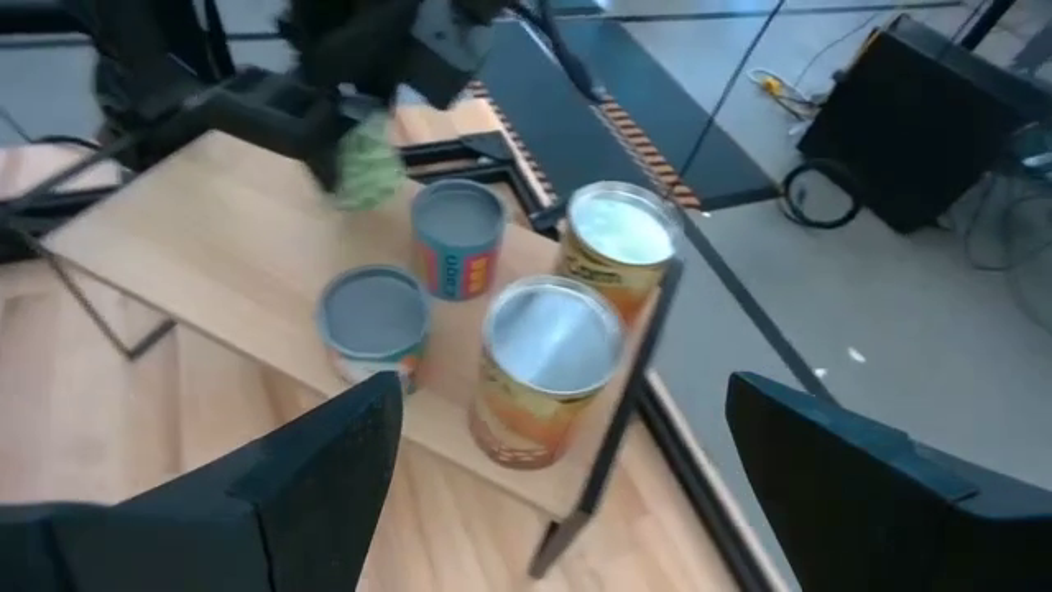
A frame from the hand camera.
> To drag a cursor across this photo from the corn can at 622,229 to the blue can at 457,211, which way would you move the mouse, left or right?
left
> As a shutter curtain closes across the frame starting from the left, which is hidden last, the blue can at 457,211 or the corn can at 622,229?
the corn can
